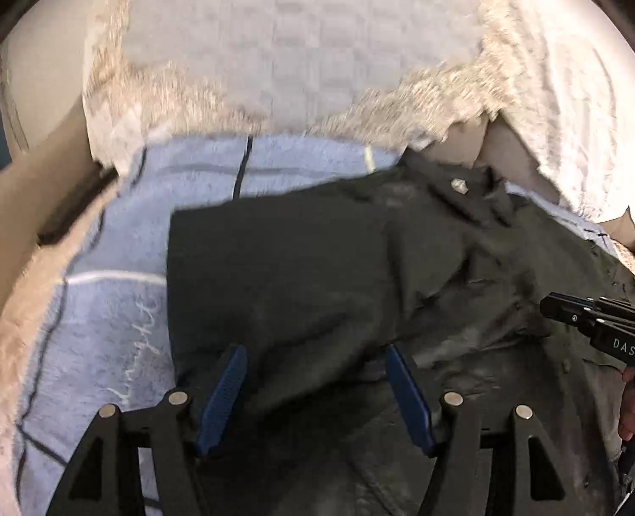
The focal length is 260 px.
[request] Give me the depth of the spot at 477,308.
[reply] Estimated at 155 mm.
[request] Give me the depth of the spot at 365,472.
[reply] Estimated at 100 mm.
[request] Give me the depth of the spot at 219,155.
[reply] Estimated at 296 mm.
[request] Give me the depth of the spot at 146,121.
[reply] Estimated at 293 mm.
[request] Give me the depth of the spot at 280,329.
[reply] Estimated at 147 mm.
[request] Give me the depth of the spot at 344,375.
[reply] Estimated at 133 mm.
